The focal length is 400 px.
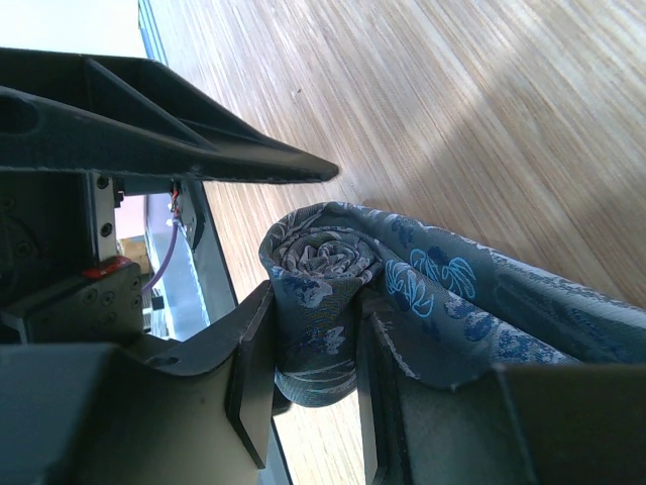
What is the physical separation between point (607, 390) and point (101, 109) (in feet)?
0.446

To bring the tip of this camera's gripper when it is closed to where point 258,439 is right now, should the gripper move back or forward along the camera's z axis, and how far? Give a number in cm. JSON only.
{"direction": "back", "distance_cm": 4.4}

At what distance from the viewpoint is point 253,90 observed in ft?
0.801

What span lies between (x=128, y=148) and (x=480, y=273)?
0.305ft

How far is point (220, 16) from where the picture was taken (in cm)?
27.8

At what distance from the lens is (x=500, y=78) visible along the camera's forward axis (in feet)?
0.327

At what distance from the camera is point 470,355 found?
0.306 feet

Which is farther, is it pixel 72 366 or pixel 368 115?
pixel 368 115

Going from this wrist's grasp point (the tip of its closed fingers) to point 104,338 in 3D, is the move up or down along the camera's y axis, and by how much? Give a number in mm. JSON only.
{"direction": "down", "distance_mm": 21}

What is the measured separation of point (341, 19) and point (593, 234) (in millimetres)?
122

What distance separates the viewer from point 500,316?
0.097m

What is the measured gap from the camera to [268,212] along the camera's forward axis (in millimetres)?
252

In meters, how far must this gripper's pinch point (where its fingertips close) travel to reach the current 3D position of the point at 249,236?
0.152

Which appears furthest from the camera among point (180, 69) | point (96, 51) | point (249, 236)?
point (96, 51)

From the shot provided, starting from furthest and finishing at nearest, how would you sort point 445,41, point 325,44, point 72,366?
point 325,44, point 445,41, point 72,366

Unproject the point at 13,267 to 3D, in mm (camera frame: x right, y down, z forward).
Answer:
(-104, 8, 131)

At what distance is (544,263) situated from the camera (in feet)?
0.317

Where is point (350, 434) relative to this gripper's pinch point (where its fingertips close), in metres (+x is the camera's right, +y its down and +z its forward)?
(0.016, 0.079, 0.048)

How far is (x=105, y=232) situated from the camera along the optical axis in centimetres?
15.7

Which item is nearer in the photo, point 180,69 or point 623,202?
point 623,202

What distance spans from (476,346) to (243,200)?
22.6 cm

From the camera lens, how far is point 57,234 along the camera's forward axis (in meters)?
0.144

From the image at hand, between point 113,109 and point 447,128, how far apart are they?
100 mm

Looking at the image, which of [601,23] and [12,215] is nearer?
[601,23]

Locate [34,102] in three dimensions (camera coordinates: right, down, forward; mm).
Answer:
(-62, -30, 83)

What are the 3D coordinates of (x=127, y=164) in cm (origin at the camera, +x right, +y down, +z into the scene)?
(-4.8, -1.9, 9.5)

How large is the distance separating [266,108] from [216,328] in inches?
6.64
